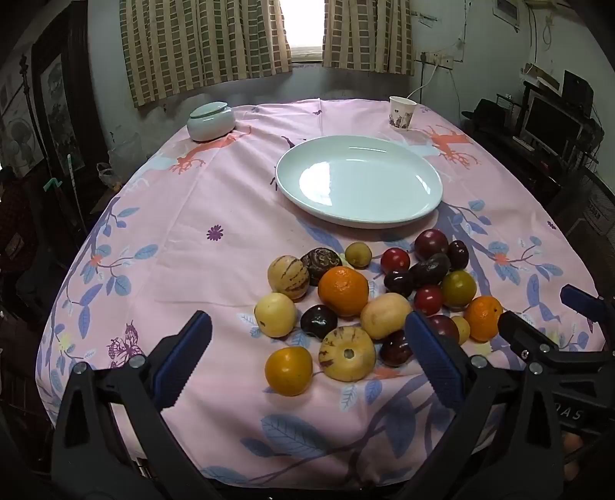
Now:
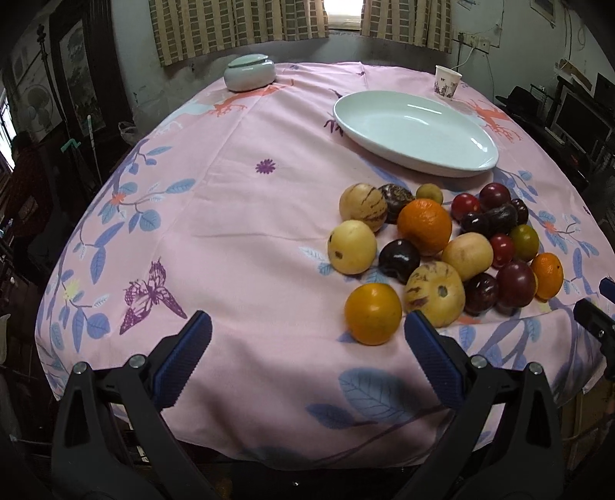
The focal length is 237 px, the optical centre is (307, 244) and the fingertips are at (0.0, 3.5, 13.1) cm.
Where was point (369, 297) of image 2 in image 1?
[282, 361]
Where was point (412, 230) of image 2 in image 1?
[327, 299]
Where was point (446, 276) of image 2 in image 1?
[352, 341]
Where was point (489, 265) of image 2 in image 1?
[404, 324]
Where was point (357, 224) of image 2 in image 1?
[277, 297]
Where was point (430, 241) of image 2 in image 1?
[344, 307]
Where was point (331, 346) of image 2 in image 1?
[257, 396]
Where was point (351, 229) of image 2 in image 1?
[270, 303]
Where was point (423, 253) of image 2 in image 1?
[342, 315]
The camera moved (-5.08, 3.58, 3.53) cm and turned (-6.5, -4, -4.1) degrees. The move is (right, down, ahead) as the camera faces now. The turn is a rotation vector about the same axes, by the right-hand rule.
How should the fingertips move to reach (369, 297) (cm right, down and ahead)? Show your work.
Same point in image 1: (282, 361)
Lens distortion: too large to triangulate
Estimated depth: about 13.3 cm
Right of the camera: about 3.6 cm
Down from the camera: about 3.2 cm
From the fingertips = (right, down, depth) - fingertips = (3.6, 3.2, 13.3) - (0.0, 3.5, 13.1) = (3.6, -0.3, 0.2) cm
If I closed now, would that point be between the fingertips? maybe
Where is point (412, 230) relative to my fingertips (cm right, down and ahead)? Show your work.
Same point in image 1: (327, 299)
Lens distortion: too large to triangulate
Estimated depth: about 16.6 cm
Right of the camera: about 7.9 cm
Down from the camera: about -1.0 cm
From the fingertips = (right, down, depth) - fingertips = (7.9, -1.0, 16.6) - (0.0, 3.5, 13.1) = (7.9, -4.5, 3.5) cm
If I closed now, would that point be between the fingertips? no
